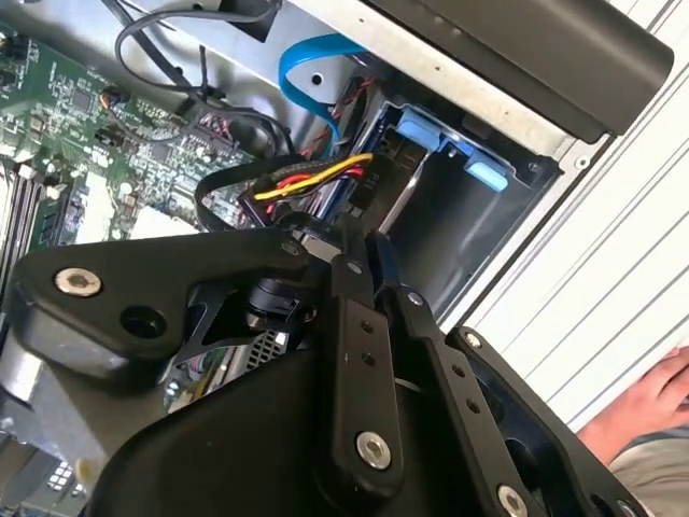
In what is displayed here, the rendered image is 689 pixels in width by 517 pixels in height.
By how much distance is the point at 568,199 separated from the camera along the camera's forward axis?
1.109ft

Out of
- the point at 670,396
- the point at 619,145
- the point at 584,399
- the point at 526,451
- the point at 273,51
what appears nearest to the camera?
the point at 526,451

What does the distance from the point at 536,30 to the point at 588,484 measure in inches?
4.94

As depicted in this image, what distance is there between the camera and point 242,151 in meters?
0.299

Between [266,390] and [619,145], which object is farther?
[619,145]

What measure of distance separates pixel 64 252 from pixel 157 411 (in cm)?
3.2

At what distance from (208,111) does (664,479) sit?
848mm

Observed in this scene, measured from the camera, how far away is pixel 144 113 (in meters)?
0.290

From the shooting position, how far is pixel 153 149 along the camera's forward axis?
300 mm

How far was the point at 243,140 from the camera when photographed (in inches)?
11.84

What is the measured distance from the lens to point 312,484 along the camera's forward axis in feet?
0.205

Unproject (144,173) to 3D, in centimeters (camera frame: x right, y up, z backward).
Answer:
(-14.5, 6.1, -30.8)

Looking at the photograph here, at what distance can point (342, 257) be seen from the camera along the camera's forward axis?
12.5 cm

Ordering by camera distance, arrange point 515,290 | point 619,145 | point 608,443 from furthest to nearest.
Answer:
point 608,443, point 515,290, point 619,145

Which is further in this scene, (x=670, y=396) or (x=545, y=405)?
(x=670, y=396)

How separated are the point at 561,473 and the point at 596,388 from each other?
0.409 metres

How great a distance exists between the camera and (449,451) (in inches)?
2.88

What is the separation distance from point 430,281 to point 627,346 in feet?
0.957

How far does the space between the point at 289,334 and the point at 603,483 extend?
0.247 feet

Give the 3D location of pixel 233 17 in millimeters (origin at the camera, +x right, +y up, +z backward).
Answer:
(-49, 106, -187)

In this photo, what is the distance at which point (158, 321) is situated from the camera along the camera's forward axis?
0.072m

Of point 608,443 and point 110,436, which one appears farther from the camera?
point 608,443

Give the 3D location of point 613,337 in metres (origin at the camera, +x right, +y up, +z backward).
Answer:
(0.250, -0.074, -0.392)
